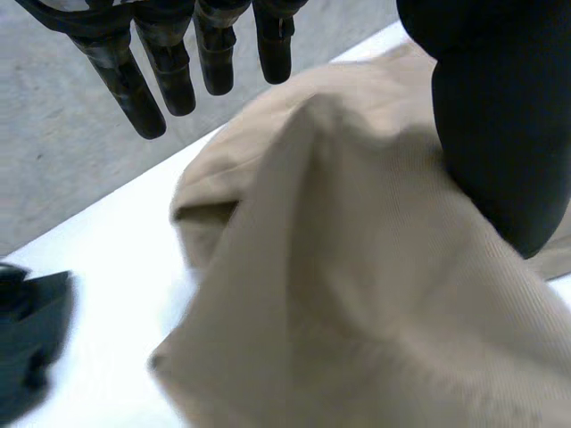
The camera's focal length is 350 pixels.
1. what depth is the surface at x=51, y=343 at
From the lens, the surface at x=51, y=343 is about 25.0cm away.
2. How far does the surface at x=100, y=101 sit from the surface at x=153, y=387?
The direct distance between the surface at x=153, y=387 and the surface at x=100, y=101 works out to 48.9cm.
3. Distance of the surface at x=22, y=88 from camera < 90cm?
yes
